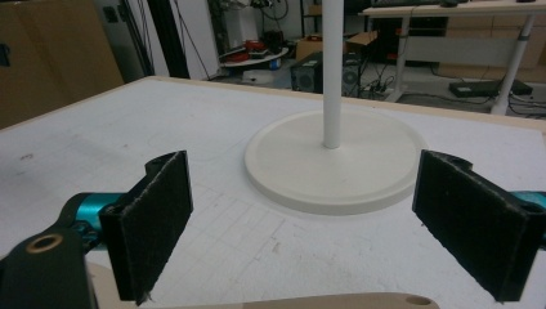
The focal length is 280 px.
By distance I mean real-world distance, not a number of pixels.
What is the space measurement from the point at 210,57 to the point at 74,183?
265.4 cm

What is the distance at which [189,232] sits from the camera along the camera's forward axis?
253 mm

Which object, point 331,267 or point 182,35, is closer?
point 331,267

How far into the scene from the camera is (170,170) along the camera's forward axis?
83mm

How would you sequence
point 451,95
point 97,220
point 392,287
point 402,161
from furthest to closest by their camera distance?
point 451,95
point 402,161
point 392,287
point 97,220

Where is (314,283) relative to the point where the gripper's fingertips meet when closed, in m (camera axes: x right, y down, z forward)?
(0.021, 0.085, 0.085)

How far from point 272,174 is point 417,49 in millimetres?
1896

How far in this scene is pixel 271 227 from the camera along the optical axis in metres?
0.247

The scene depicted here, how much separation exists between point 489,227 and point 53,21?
2192 mm

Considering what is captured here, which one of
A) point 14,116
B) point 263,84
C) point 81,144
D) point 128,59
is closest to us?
point 81,144

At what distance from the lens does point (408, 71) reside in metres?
2.505

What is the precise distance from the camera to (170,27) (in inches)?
56.66

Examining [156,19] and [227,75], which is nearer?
[156,19]

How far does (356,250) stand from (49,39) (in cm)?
210.0

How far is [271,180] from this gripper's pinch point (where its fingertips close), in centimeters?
17.3

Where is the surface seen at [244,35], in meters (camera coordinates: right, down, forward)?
(-0.334, -1.367, 3.216)

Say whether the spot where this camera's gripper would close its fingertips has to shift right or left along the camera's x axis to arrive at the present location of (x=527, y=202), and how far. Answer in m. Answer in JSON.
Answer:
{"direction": "right", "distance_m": 0.048}

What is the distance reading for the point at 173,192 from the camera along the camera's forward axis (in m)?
0.084

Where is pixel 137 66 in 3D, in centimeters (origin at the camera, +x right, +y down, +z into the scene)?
(-108.6, -70.2, 222.6)

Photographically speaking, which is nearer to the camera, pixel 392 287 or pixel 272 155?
pixel 392 287

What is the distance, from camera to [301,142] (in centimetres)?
34.2

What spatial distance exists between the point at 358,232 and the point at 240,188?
0.129 m

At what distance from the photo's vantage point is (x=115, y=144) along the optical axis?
0.426m

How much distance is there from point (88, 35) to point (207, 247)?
2073mm

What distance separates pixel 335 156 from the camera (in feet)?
1.011

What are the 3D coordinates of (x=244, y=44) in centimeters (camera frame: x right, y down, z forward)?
(-33.4, -126.4, 322.0)

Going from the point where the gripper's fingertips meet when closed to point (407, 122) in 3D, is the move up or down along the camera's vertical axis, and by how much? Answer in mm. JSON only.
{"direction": "up", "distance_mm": 48}
